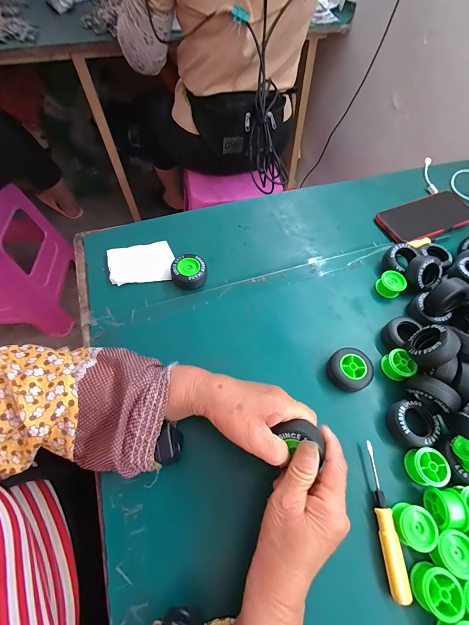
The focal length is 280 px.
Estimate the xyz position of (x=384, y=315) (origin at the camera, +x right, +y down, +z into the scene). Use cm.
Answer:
(21.0, 0.4, 39.5)

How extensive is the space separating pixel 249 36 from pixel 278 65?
0.101 metres

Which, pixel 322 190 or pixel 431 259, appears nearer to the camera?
pixel 431 259

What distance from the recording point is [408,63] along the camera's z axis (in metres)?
0.835

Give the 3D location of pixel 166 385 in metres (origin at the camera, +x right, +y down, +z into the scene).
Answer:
(-0.064, 0.069, 0.265)

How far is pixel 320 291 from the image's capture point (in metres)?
0.407

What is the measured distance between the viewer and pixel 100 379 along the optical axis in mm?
265

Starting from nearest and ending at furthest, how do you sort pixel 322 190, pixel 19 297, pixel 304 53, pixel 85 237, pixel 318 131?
1. pixel 85 237
2. pixel 322 190
3. pixel 19 297
4. pixel 304 53
5. pixel 318 131

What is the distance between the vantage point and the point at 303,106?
3.955 ft

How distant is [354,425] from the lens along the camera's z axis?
1.066ft

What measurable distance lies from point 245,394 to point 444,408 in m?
0.212

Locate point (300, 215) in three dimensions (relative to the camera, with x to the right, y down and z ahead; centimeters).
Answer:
(11.3, -16.5, 48.1)

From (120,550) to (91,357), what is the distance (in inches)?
6.96

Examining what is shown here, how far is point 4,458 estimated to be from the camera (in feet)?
0.775

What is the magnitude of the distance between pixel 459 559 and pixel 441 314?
255 millimetres

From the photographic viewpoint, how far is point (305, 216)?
48.2cm

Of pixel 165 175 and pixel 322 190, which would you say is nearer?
pixel 322 190

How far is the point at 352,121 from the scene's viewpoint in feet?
3.329

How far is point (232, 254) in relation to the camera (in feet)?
1.419

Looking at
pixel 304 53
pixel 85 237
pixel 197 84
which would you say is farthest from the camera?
pixel 304 53

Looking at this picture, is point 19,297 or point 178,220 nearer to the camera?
point 178,220

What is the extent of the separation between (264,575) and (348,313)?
299mm

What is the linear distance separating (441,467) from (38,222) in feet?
3.843
